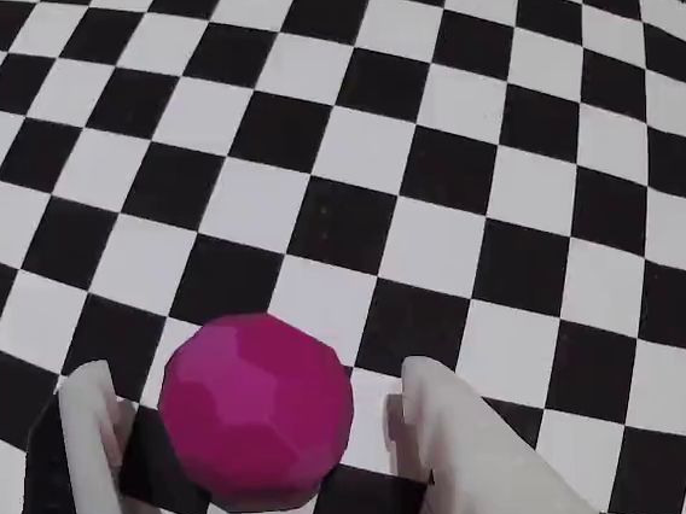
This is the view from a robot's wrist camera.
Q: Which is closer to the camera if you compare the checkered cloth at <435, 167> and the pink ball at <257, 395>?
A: The pink ball
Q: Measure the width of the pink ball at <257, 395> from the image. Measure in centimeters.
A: 3.2 centimeters
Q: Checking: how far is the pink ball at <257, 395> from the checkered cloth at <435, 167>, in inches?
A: 3.0 inches
